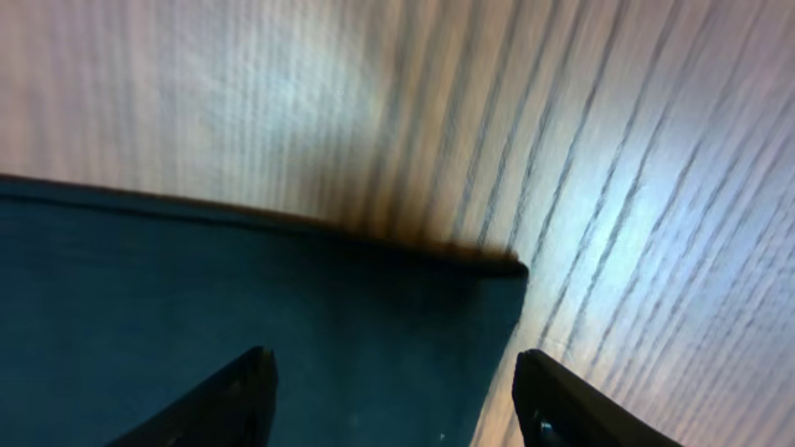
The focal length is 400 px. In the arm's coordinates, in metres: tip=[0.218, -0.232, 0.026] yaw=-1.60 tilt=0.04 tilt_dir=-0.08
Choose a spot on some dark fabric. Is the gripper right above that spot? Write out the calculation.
Dark fabric: at (153, 284)
Where the gripper would land: (393, 291)
Offset right in the picture: about -0.077 m
Offset up in the picture: about 0.001 m
Picture right, in the arm's axes = (cos(yaw), sin(yaw)) = (cos(-1.60), sin(-1.60)) = (-0.029, -1.000)
Picture up, in the arm's axes = (-sin(yaw), cos(yaw)) = (1.000, -0.029)
Move = offset right * picture right + offset up * picture up = -0.077 * (-0.029, -1.000) + 0.001 * (1.000, -0.029) = (0.003, 0.077) m
Target = tip + move = (0.218, -0.232) + (0.003, 0.077) = (0.221, -0.155) m
Distance to move = sqrt(0.003^2 + 0.077^2) = 0.077 m
Lined up (within 0.02 m)? 0.077 >= 0.02, so no
